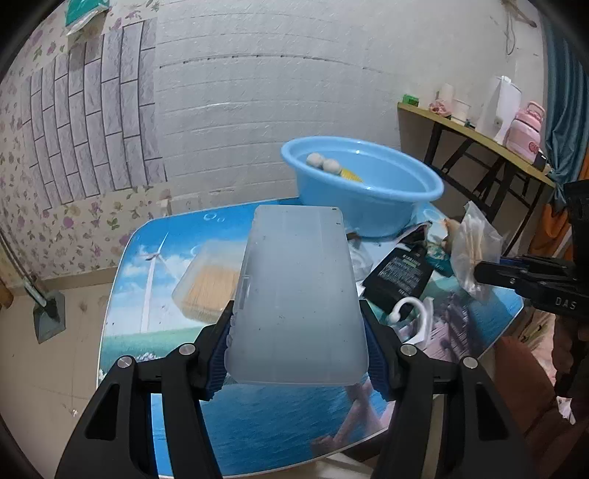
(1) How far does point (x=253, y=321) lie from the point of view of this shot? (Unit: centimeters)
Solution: 9.3 cm
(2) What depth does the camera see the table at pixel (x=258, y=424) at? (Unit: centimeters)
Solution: 12.9 cm
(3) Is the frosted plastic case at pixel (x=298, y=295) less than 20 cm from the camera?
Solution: Yep
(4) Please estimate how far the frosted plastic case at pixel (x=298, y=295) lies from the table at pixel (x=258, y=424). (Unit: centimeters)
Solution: 11.8 cm
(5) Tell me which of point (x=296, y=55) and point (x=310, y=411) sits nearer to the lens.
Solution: Point (x=310, y=411)
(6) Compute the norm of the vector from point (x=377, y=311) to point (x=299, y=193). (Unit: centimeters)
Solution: 20.3 cm
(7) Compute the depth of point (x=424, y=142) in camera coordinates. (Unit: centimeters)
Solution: 86.9 cm
